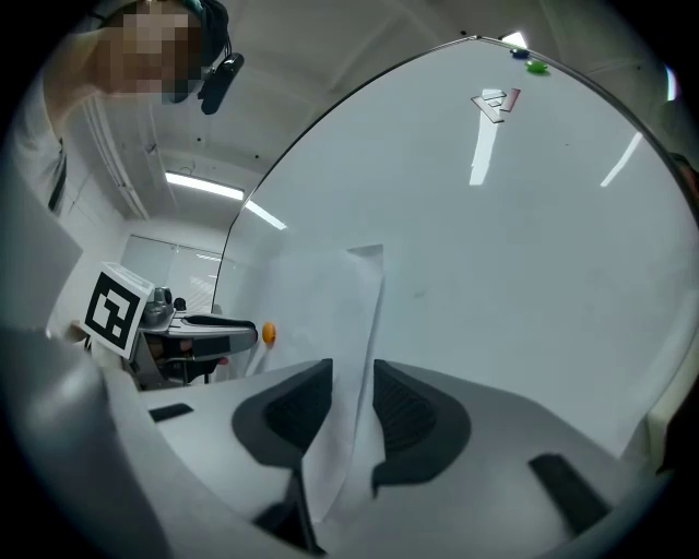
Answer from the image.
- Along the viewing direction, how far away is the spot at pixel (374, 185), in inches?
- about 5.9 in
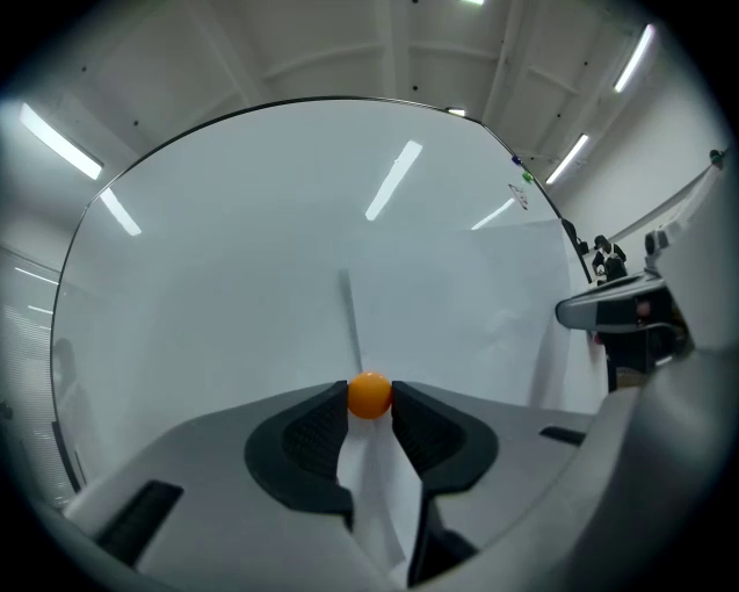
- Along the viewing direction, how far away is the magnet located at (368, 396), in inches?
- about 3.9 in
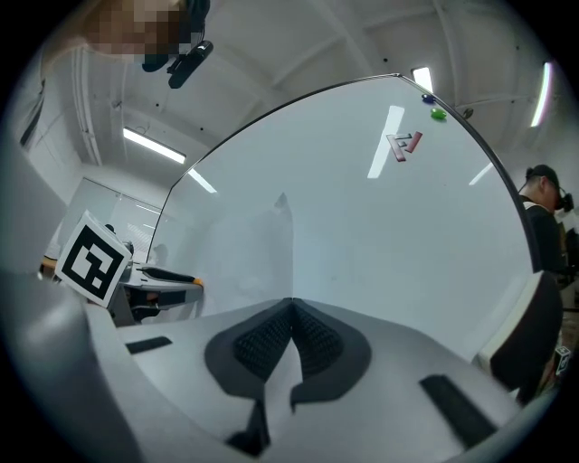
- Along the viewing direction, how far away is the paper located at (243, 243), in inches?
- about 7.8 in
